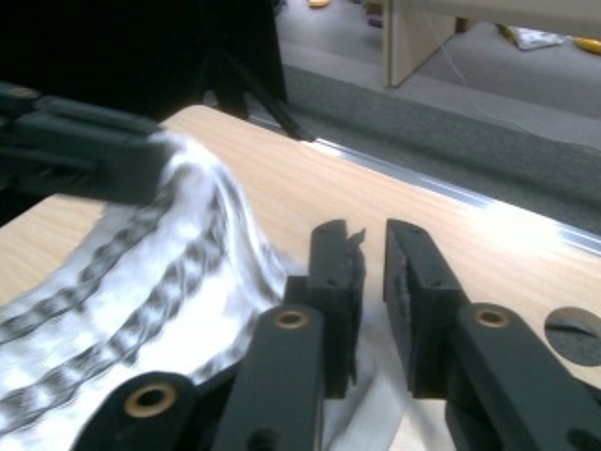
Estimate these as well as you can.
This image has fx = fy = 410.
depth reading for pixel x=355, y=128 (feet) ... 5.1
larger camera distance pixel x=6, y=113 or pixel x=508, y=173 ... pixel x=508, y=173
pixel x=498, y=87 camera range (feet) ... 5.1
